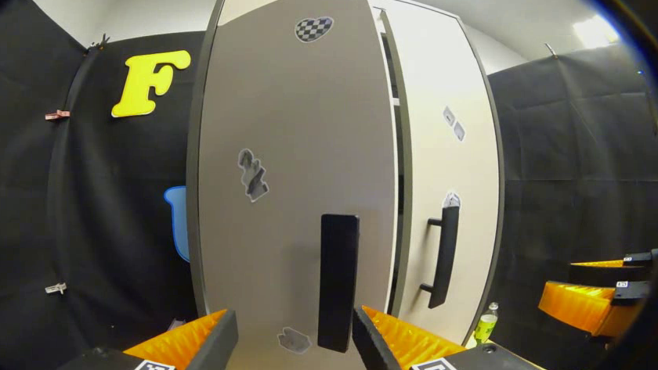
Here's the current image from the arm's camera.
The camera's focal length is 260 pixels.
Distance, the spot at (102, 315) to the bottle at pixel (486, 323)?
A) 296.3 cm B) 62.5 cm C) 644.8 cm D) 136.1 cm
Answer: D
What's the as-the-crow-flies distance from the spot at (183, 273) to the spot at (138, 173)?
A) 66.0 cm B) 44.3 cm
Answer: B
Tell me which of the bottle at pixel (486, 323) and the spot at (138, 173) is more distant from the lens.
A) the bottle at pixel (486, 323) B) the spot at (138, 173)
Answer: B
Where along the depth axis is the spot at (183, 273), counting from the camera?
A) 46.0 cm B) 118.2 cm C) 73.8 cm
Answer: C
Depth to the spot at (102, 315), please.
A) 89.6 cm B) 50.4 cm C) 15.9 cm D) 28.4 cm
Answer: B
How far are the spot at (103, 164) and the spot at (100, 208) from each other?
A) 12.1 cm B) 17.7 cm
Answer: B
The spot at (100, 208) and the spot at (142, 100): which one is nearer to the camera?
A) the spot at (100, 208) B) the spot at (142, 100)
Answer: A
Where along the depth axis is the spot at (156, 204), counting from the camera?
A) 130.8 cm B) 71.4 cm C) 38.9 cm D) 239.9 cm
Answer: B
